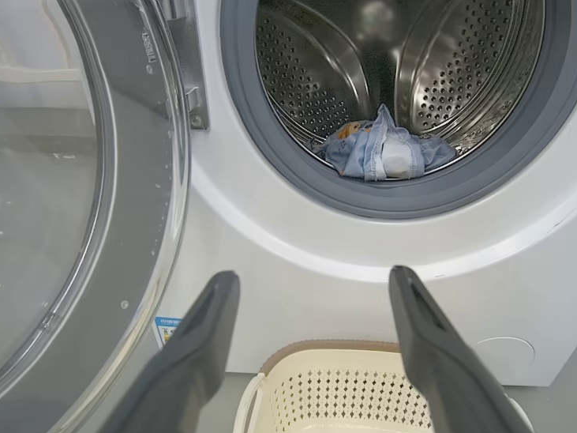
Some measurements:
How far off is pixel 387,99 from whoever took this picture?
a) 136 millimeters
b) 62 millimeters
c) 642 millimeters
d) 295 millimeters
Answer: c
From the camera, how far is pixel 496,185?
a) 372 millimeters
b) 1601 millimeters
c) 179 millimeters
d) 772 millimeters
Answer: a
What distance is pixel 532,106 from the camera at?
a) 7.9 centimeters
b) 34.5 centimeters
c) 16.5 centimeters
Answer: b
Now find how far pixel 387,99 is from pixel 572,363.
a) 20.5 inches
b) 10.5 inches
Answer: a
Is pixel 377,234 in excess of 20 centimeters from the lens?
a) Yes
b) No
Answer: a
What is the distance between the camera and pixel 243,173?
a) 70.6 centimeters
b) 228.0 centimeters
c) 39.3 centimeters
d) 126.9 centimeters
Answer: c
